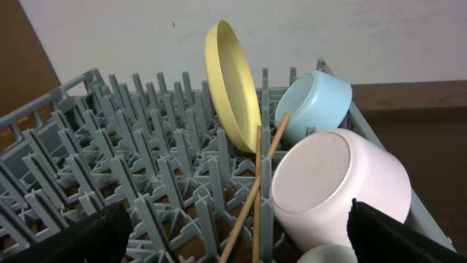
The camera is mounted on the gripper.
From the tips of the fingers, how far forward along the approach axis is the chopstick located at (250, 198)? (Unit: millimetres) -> 120
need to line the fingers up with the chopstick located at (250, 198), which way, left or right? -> right
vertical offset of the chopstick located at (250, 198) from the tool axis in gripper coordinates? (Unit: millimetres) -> down 98
